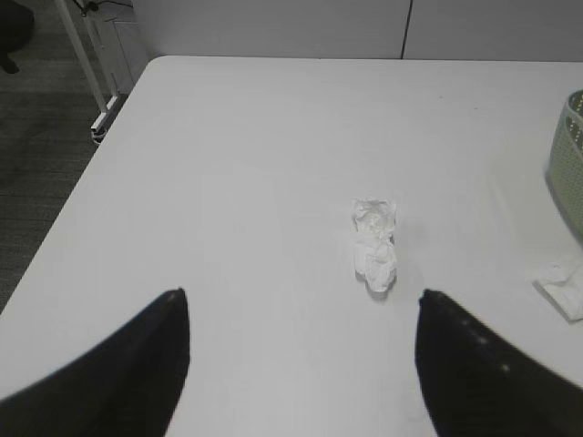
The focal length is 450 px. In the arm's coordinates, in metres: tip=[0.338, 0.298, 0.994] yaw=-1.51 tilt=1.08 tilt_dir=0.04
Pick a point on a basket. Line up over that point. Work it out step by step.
Basket: pixel (566, 166)
Going straight down, the gripper lands: below the picture
Gap right in the picture: about 0.275 m
Gap up in the picture: about 0.273 m
Picture right, in the arm's axes = (cos(yaw), sin(yaw)) = (cos(-1.51), sin(-1.51)) = (0.061, -0.998)
Picture up, in the arm's axes = (-sin(yaw), cos(yaw)) = (0.998, 0.061)
Move = gap right * picture right + gap up * picture up = 0.275 * (0.061, -0.998) + 0.273 * (0.998, 0.061) = (0.289, -0.258) m
Target = tip + move = (0.338, 0.298) + (0.289, -0.258) = (0.627, 0.040) m
Length of the move = sqrt(0.289^2 + (-0.258)^2) = 0.387 m
Lined up before moving (within 0.02 m)? 0.387 >= 0.02, so no
